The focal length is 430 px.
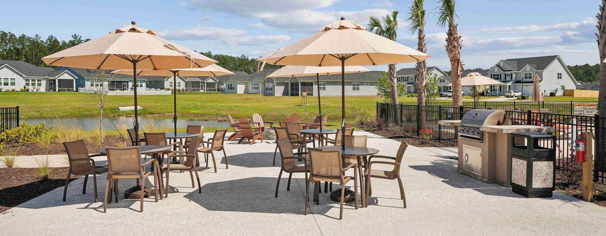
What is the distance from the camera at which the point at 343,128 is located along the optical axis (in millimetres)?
7070

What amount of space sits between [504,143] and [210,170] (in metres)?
5.75

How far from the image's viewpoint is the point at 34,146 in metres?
12.9

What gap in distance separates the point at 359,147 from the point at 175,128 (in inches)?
184

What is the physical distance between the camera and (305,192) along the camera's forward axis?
23.4 ft

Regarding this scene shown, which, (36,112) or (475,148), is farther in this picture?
(36,112)

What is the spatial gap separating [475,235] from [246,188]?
382 centimetres

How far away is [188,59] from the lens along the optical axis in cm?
830

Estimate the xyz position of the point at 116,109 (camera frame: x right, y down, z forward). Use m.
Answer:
(-17.86, -0.79, 41.56)

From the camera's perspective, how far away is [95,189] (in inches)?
251

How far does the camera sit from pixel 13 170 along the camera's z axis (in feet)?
29.9

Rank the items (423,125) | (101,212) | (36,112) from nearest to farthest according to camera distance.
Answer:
1. (101,212)
2. (423,125)
3. (36,112)

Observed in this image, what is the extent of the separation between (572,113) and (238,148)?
23204mm

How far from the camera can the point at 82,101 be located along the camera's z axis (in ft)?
155

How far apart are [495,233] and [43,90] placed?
73.7 metres

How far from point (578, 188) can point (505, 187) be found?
112 centimetres

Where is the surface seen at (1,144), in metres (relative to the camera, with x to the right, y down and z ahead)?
(-8.48, 0.74, 12.16)

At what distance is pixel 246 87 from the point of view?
76938 mm

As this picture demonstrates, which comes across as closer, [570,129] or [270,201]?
[270,201]

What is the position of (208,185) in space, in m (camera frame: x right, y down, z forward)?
(-1.67, 1.19, 7.66)

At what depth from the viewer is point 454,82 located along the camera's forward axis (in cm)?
1483

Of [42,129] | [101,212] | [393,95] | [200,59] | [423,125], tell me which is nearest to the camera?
[101,212]

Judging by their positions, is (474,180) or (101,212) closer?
(101,212)
